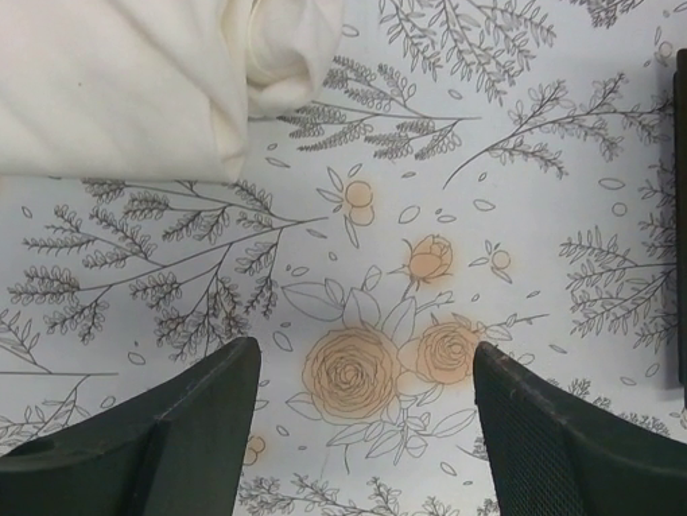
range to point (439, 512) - 22.0 cm
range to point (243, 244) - 20.7 cm
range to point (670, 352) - 22.3 cm
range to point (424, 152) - 21.0 cm
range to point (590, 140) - 21.5 cm
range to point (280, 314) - 20.9 cm
